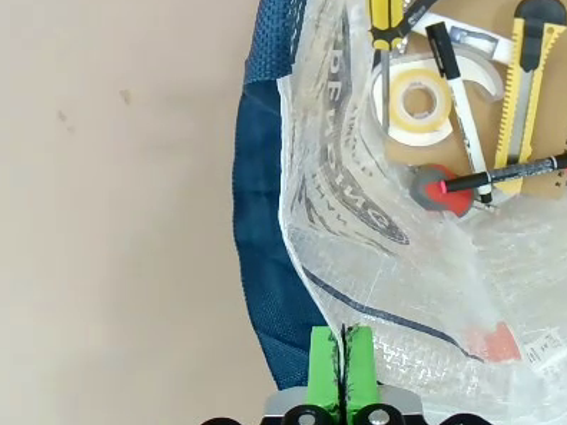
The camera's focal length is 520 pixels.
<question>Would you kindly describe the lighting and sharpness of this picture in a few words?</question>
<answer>Brightly lit but slightly soft</answer>
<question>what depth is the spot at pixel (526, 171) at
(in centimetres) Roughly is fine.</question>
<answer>Roughly 34 centimeters</answer>
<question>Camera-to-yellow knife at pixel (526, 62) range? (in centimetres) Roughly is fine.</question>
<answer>Roughly 31 centimeters</answer>
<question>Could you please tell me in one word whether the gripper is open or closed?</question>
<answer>Closed</answer>
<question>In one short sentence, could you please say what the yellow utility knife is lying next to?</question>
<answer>The yellow utility knife is next to a white marker with a black cap.</answer>
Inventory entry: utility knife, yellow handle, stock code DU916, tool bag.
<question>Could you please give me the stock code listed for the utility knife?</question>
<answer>DU916</answer>
